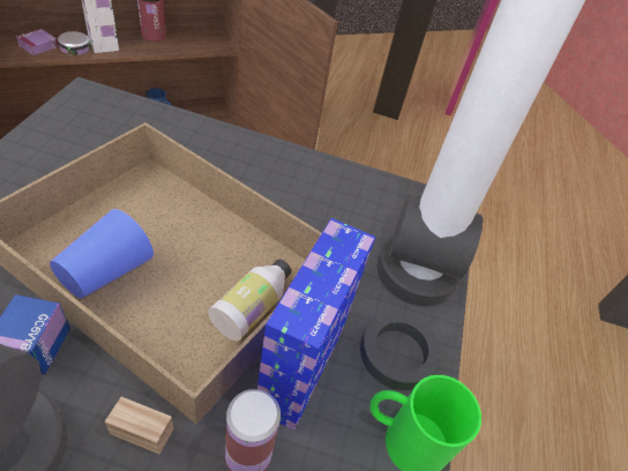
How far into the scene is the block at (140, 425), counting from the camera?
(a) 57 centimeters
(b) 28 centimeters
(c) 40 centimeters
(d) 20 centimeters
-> a
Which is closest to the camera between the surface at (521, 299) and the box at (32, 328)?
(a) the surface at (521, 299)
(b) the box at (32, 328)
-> b
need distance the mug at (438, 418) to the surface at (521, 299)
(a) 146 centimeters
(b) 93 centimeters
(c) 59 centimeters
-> a
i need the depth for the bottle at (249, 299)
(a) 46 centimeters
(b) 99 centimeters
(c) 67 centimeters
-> c
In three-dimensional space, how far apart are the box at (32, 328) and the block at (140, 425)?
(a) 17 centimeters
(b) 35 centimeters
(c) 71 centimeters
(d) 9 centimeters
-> a
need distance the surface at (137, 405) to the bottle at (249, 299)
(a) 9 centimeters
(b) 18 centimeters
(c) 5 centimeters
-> b
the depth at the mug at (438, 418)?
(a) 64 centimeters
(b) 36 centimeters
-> a
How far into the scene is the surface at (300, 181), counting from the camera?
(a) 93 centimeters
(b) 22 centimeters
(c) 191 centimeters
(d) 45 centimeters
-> a
